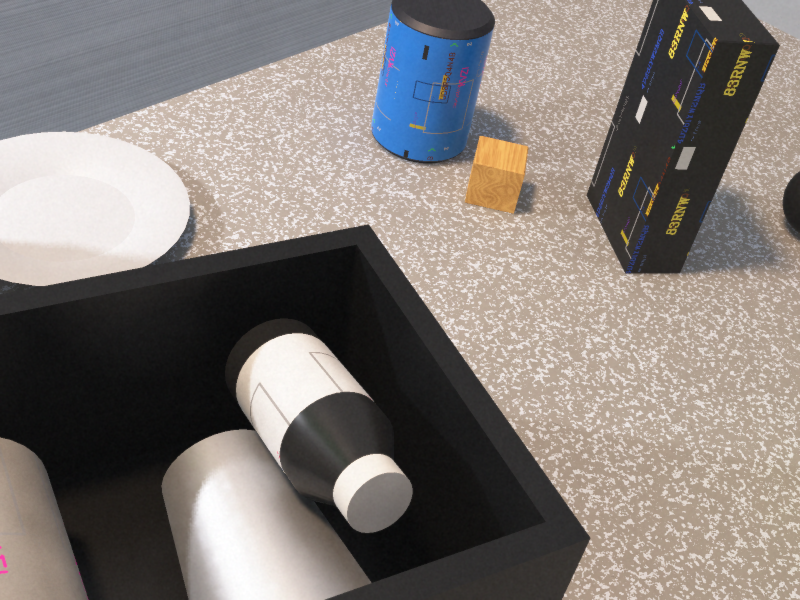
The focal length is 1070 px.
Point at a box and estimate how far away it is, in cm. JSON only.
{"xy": [677, 127], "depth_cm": 66.2}
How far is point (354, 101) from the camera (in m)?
0.84
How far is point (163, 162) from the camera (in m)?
0.72
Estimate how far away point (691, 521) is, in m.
0.58
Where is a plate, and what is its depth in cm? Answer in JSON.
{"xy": [84, 207], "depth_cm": 69.2}
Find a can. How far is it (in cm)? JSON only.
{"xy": [431, 77], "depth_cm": 74.3}
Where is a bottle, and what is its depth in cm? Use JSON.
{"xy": [318, 423], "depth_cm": 44.5}
